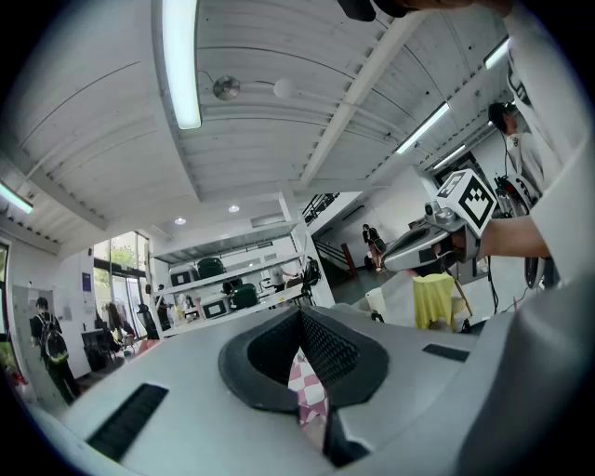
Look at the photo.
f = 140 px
**Guess how far point <415, 252> is from the lens. Use m. Digits only.**
0.17

**Estimate the camera's range to point <190, 324>. Use m. Digits only.**
1.11

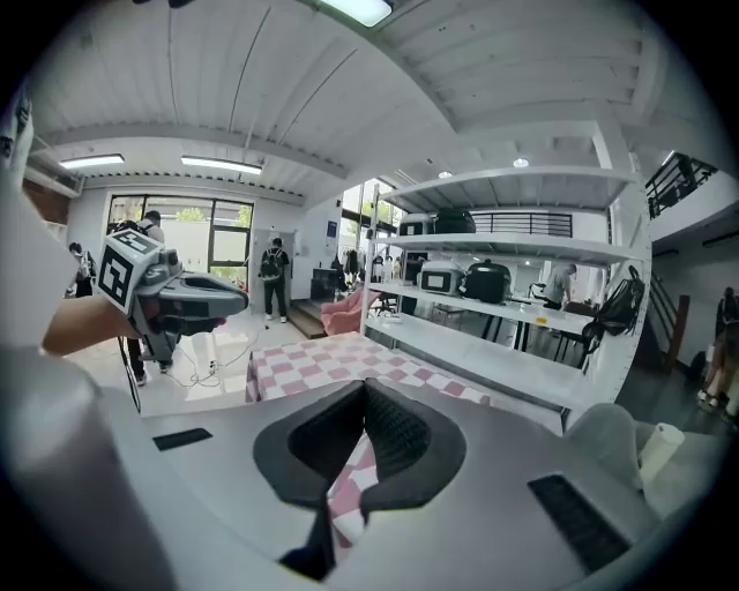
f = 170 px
**Guess how far point <442, 174> is from the lens. Use m. Digits only.**
5.24

**Estimate the camera's range to point <357, 291>. Use m. Digits only.**
2.70

